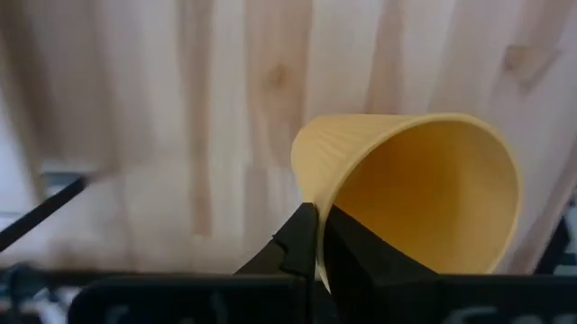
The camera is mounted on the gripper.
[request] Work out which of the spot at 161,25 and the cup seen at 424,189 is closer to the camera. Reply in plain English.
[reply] Out of the spot at 161,25 and the cup seen at 424,189, closest to the camera is the cup seen at 424,189.
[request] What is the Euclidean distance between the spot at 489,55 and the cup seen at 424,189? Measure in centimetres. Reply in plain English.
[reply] The spot at 489,55 and the cup seen at 424,189 are 12.7 centimetres apart.
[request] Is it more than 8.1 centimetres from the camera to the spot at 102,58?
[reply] yep
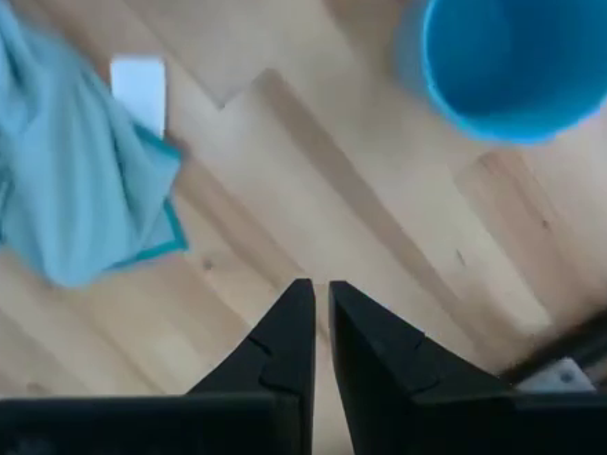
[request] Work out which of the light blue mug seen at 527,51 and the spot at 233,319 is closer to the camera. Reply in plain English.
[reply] Out of the light blue mug seen at 527,51 and the spot at 233,319, closest to the camera is the light blue mug seen at 527,51.
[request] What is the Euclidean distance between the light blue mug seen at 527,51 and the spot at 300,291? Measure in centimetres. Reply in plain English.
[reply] The light blue mug seen at 527,51 and the spot at 300,291 are 23.0 centimetres apart.
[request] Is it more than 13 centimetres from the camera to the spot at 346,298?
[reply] nope
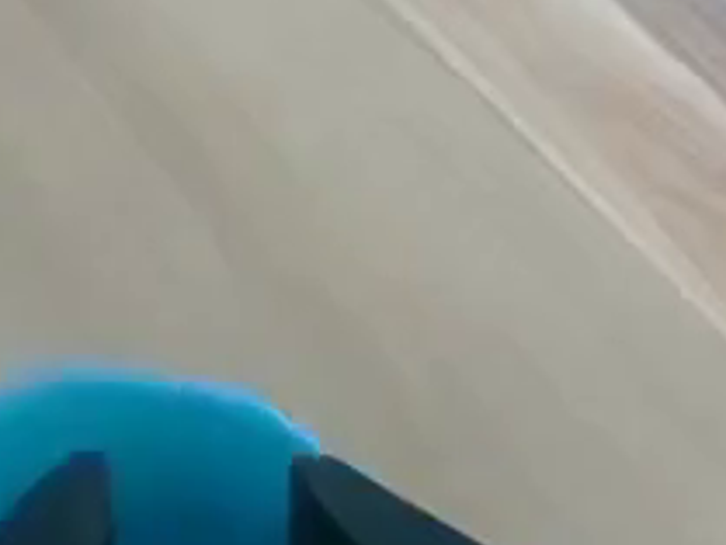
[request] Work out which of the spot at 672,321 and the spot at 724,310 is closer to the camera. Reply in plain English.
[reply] Out of the spot at 672,321 and the spot at 724,310, closest to the camera is the spot at 672,321.
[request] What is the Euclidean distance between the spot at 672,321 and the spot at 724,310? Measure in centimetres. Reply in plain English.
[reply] The spot at 672,321 and the spot at 724,310 are 5.5 centimetres apart.
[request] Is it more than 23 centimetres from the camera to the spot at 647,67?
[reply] yep
